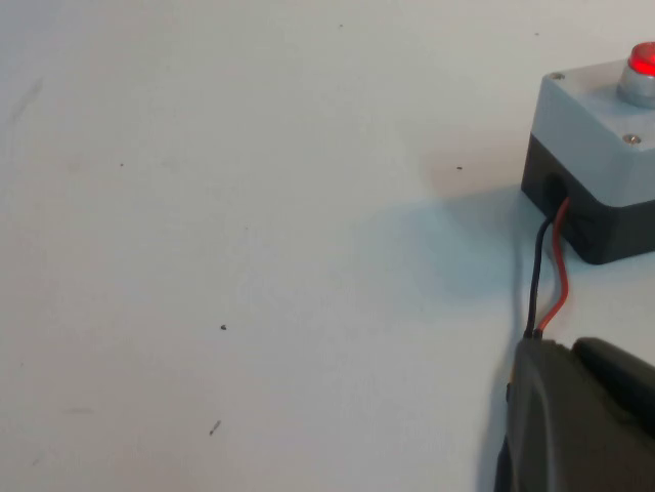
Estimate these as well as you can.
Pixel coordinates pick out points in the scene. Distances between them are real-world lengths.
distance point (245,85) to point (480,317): 0.283 metres
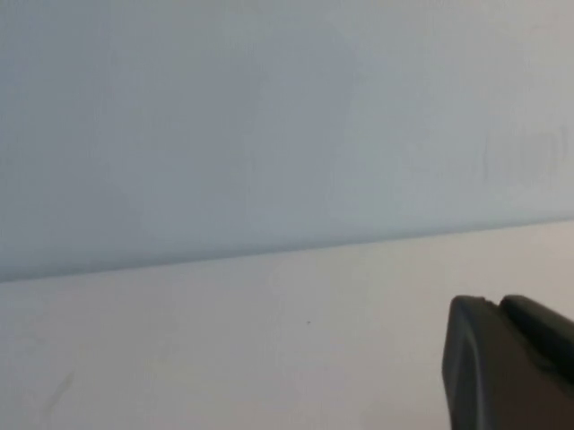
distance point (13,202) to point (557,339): 0.775 metres
